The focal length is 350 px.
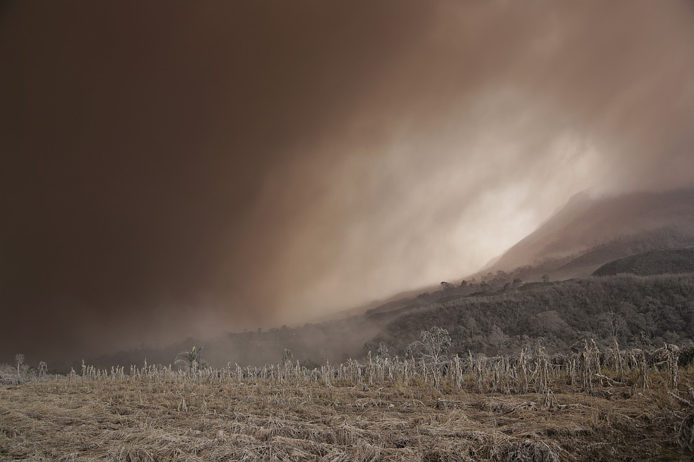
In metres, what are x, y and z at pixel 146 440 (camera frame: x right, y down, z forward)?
(-5.80, 6.07, 10.09)

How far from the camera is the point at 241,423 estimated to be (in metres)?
11.8

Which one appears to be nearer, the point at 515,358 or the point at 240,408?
the point at 240,408

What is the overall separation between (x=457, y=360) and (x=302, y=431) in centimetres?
1513

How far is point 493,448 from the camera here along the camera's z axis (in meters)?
8.22

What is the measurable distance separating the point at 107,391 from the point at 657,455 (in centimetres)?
3419

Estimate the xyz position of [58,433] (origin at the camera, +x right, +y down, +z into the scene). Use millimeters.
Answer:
(-9704, 6829, 11750)

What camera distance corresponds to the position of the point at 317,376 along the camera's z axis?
40.5 meters

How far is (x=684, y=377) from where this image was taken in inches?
623

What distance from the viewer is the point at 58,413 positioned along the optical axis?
52.5ft

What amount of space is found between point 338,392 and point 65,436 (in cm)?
1331

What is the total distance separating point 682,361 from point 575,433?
17899 mm

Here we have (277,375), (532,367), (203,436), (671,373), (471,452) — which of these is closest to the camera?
(471,452)

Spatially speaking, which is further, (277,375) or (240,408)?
(277,375)

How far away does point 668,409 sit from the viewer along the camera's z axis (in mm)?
9578

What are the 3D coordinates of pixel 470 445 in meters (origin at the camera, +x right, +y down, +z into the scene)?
(3.06, 5.32, 8.66)

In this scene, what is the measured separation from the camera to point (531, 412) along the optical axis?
38.5ft

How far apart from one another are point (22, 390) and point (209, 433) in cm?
3420

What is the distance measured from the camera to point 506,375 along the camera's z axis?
72.0 feet

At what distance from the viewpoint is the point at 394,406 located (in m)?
14.8

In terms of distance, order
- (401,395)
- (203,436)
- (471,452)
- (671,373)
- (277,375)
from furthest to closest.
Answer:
(277,375) > (401,395) > (671,373) > (203,436) > (471,452)

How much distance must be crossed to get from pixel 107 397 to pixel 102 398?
0.84m

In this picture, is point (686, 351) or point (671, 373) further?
point (686, 351)
